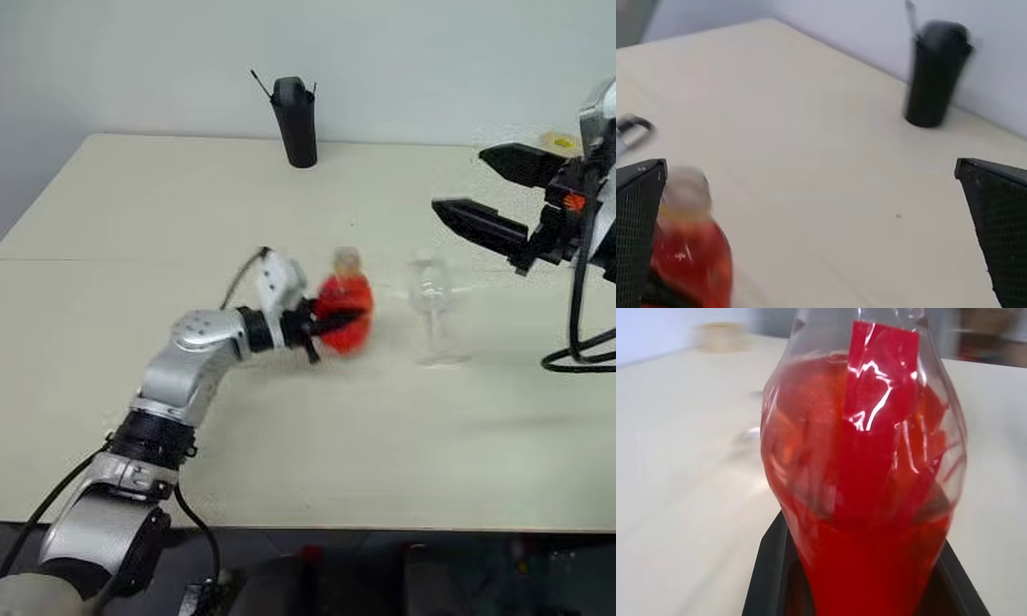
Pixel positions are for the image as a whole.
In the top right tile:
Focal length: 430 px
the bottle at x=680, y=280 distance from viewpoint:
0.246 metres.
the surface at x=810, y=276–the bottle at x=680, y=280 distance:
0.180 metres.
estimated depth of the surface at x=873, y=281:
0.413 metres.
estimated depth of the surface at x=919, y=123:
0.643 metres.
